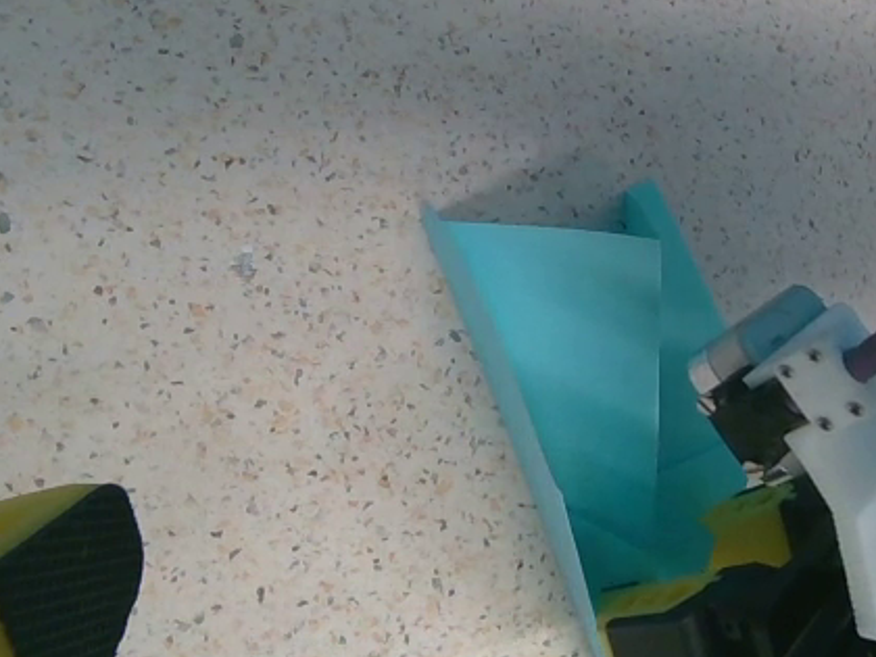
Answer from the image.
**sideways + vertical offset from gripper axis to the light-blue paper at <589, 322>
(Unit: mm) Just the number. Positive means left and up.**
-22, -84

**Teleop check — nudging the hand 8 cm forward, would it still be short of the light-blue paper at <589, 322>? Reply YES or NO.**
YES

